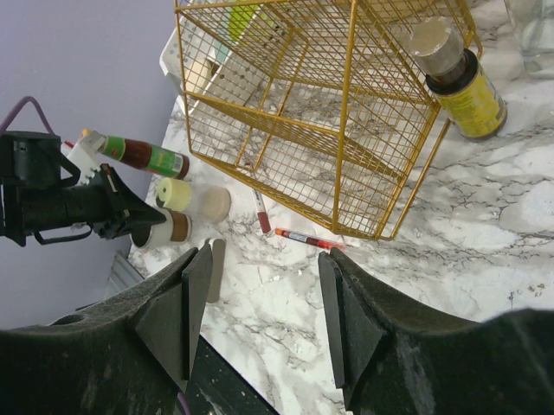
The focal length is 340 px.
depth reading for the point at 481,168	323 mm.
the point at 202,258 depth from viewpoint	131 mm.
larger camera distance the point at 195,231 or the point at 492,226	The point at 195,231.
